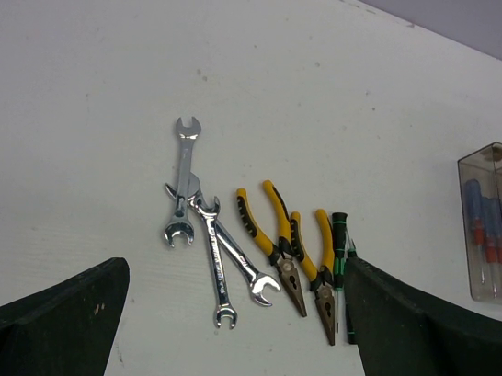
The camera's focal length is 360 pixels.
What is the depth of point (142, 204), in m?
0.381
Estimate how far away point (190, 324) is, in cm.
36.5
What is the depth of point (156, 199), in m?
0.387
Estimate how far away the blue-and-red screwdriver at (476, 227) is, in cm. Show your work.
Real size ≈ 16.1 cm
Edges: (471, 179), (483, 283)
Apparent size = √((483 − 471)² + (283 − 179)²) = 105 px
Depth = focal length × real size / apparent size = 360 × 16.1 / 105 = 55.2 cm
